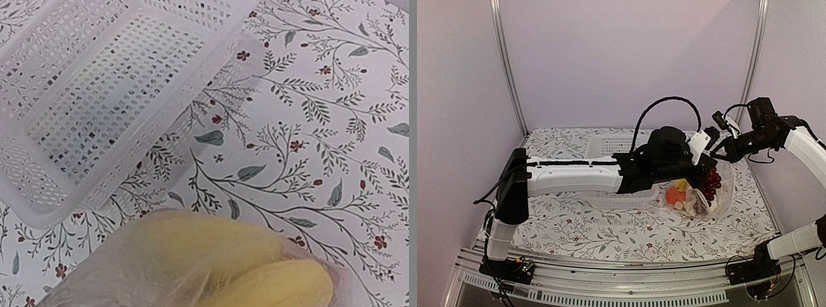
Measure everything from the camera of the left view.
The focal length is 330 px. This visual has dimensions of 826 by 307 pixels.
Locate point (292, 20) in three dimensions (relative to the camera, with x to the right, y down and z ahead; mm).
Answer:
(127, -188, 433)

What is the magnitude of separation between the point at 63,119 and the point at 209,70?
21.0cm

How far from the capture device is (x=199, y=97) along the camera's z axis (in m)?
0.405

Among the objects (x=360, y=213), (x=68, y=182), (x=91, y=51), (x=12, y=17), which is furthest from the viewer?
(x=12, y=17)

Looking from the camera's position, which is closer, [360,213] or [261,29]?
[360,213]

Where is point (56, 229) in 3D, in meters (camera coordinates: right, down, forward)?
(-0.179, 0.092, 0.365)

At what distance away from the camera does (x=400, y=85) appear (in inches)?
14.39

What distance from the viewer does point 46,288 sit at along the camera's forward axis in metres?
0.336

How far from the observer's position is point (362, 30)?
0.408 metres

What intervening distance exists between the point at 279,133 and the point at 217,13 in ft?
0.557

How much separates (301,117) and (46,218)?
287 mm

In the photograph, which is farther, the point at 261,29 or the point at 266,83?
the point at 261,29

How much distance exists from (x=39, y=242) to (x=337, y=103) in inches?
15.69

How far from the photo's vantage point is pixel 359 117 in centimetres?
35.8

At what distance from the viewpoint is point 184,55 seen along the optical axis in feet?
1.421

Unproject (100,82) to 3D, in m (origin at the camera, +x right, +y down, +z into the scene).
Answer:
(-0.144, -0.102, 0.443)

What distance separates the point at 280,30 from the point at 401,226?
0.291 m

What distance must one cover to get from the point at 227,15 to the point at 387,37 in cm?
22.6

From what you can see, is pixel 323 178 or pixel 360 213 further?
pixel 323 178

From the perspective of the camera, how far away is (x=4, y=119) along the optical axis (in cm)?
41.2

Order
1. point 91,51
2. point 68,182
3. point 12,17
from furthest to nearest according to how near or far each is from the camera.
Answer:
point 12,17
point 91,51
point 68,182

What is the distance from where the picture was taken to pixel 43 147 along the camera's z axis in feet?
1.359

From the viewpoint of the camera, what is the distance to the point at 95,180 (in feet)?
0.884
